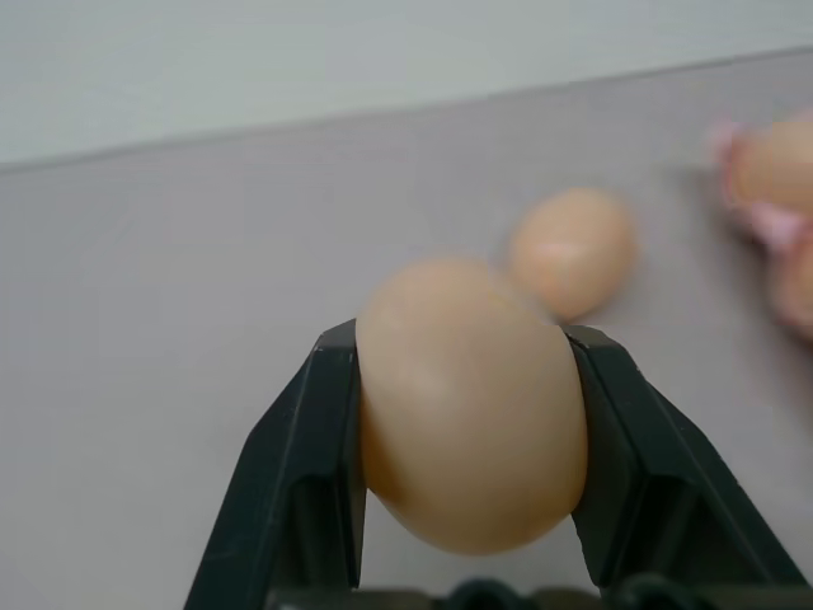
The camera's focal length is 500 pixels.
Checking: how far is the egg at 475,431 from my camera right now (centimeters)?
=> 6.8 cm.
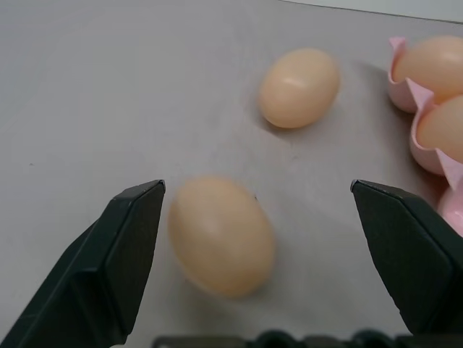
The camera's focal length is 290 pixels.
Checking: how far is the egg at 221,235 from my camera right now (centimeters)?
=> 10.1 cm.
